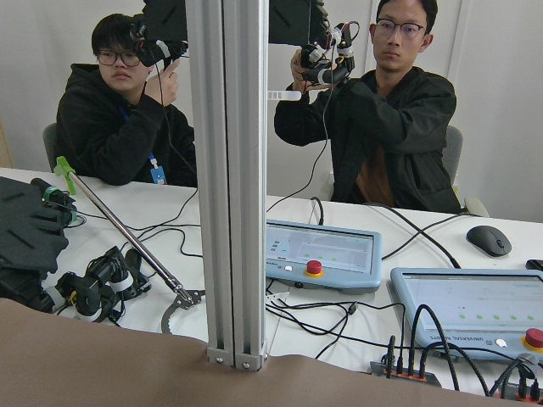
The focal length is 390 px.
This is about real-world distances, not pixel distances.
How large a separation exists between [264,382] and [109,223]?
0.723 m

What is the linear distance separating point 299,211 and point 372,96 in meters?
0.431

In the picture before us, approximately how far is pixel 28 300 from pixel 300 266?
1.596 feet

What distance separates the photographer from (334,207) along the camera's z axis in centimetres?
110.5

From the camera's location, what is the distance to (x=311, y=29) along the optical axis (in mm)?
924

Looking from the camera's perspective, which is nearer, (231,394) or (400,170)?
(231,394)

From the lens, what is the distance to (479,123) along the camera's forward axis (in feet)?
7.029

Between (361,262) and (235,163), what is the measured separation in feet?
1.712

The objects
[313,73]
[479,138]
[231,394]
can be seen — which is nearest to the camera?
[231,394]

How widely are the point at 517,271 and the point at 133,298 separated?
74.9 centimetres

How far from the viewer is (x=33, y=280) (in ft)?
2.238

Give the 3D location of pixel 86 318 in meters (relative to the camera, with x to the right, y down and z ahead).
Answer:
(-0.298, 0.187, 0.629)

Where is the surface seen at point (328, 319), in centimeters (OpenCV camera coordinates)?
(10.0, 20.7, 69.5)

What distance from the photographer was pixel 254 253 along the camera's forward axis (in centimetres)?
39.6

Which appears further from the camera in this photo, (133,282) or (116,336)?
(133,282)

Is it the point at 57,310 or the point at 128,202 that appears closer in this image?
the point at 57,310

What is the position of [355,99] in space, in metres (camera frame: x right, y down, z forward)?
(0.257, -0.320, 1.220)

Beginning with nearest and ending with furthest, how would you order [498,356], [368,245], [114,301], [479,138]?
[498,356], [114,301], [368,245], [479,138]

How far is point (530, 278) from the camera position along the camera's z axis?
761mm

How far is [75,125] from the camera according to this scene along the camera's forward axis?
1.186m

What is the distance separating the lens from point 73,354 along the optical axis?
1.567 ft

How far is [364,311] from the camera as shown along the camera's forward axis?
71.5cm

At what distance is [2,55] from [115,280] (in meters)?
2.632
